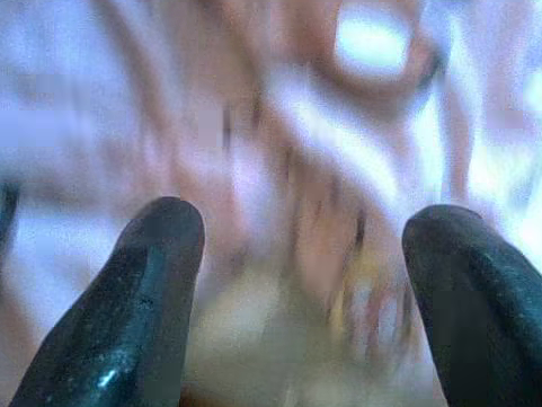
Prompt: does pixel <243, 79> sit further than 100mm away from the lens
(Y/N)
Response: Y

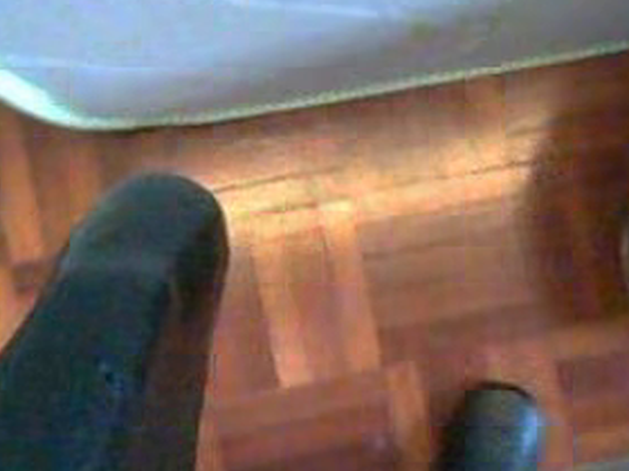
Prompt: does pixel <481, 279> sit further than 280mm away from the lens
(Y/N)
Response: Y

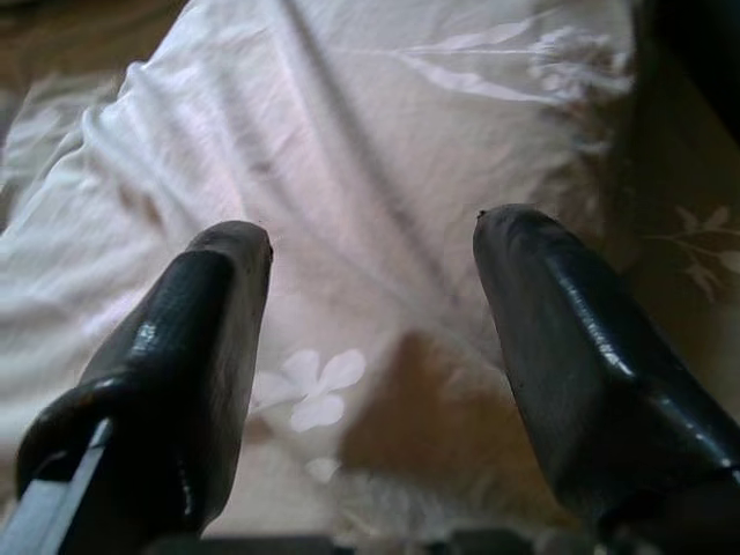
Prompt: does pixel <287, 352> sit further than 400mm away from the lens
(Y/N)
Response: N

